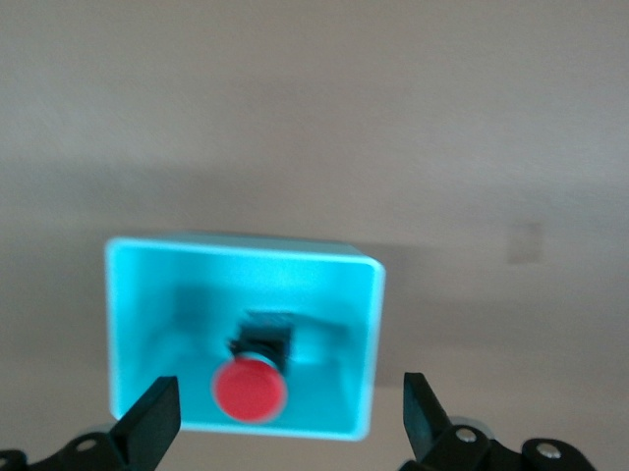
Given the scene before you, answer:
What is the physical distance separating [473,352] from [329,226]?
0.145 meters

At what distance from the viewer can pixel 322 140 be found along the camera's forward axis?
0.256 metres

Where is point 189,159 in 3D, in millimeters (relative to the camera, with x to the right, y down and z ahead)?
(-87, -55, 259)

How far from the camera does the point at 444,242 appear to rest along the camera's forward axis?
26.9 cm

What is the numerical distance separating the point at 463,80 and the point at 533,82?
0.046 metres

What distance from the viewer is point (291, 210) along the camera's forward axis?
26.5cm

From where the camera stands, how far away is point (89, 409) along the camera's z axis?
29.6 centimetres

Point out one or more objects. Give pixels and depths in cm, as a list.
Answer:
- button [250, 391]: 20.5 cm

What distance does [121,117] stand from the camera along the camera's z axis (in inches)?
9.98

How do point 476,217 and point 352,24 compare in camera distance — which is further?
point 476,217

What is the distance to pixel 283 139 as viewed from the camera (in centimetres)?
25.6

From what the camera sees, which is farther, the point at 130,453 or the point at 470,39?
the point at 470,39

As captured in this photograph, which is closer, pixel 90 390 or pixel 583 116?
pixel 583 116

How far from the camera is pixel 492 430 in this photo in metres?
0.298

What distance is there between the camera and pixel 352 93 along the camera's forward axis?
9.85 inches

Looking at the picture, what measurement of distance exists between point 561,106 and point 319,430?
26.0 centimetres

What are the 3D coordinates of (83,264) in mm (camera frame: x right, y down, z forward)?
(-169, 18, 273)

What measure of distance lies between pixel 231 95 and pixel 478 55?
0.535 ft
